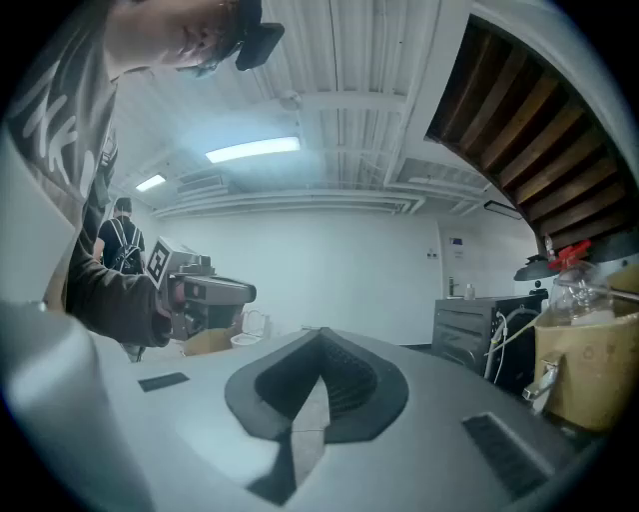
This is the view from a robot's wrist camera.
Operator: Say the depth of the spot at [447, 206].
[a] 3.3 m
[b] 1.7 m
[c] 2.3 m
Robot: c
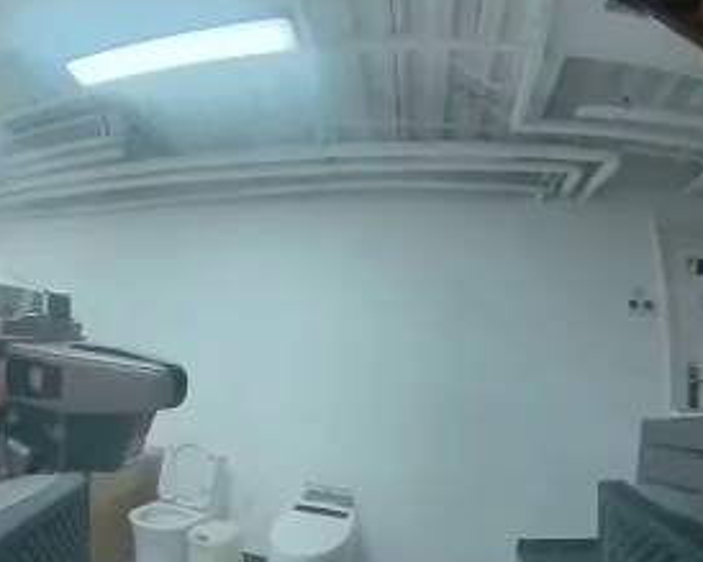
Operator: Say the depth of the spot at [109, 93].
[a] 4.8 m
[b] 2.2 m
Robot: b
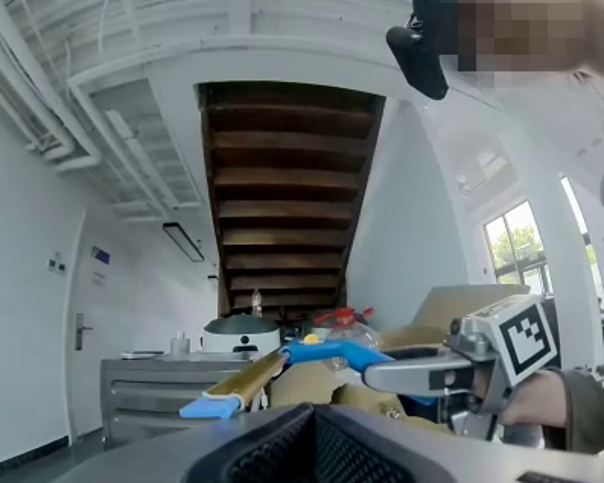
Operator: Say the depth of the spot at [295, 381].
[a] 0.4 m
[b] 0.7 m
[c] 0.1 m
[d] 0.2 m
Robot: b
